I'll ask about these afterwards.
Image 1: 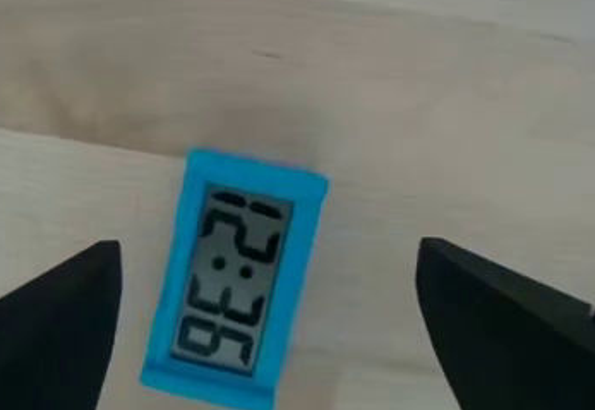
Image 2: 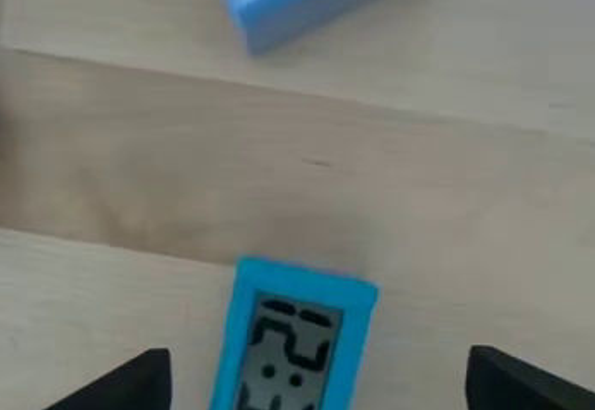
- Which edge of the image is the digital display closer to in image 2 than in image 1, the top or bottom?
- bottom
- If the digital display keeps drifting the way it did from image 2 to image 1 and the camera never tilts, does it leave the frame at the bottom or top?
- top
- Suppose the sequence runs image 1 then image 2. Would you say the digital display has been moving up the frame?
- no
